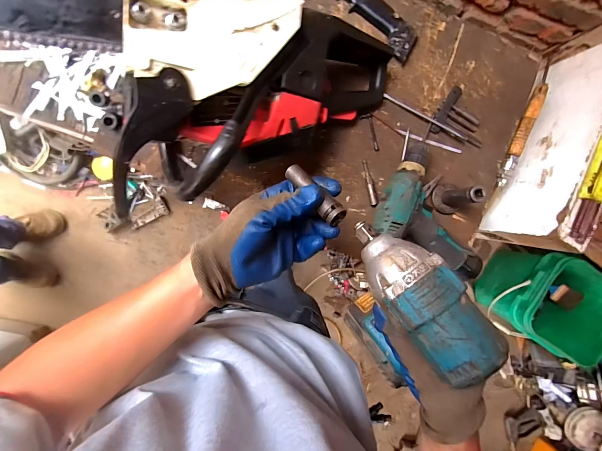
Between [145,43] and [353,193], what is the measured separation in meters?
0.38

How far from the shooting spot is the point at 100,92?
488mm

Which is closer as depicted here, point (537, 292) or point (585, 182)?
point (585, 182)

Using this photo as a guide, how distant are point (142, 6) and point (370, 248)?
31.4 centimetres

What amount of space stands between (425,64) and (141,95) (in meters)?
0.49

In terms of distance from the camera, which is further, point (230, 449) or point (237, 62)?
point (237, 62)

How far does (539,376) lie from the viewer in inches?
55.48

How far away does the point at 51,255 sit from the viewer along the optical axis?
126.0 cm

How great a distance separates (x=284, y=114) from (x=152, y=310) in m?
0.27

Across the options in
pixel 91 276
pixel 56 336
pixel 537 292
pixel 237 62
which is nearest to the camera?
pixel 56 336

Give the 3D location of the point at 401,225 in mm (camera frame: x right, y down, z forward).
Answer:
(152, -1, 487)

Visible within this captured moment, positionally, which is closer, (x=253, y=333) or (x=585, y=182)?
(x=253, y=333)

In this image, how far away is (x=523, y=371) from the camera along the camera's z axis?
4.694 feet

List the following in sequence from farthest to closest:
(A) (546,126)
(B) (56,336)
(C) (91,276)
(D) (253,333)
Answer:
1. (C) (91,276)
2. (A) (546,126)
3. (D) (253,333)
4. (B) (56,336)

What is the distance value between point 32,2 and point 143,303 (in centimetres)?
29.7

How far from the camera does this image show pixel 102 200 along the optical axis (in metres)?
1.26

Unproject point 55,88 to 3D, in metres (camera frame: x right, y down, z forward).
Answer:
(-0.405, -0.227, 0.492)

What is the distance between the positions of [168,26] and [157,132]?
0.361 feet

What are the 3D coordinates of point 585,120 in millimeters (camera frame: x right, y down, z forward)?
(455, -170, 514)

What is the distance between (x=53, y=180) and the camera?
1.24m

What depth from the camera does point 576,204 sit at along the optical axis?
47.9 cm

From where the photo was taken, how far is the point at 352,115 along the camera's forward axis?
52.4 centimetres

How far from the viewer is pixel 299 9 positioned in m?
0.36
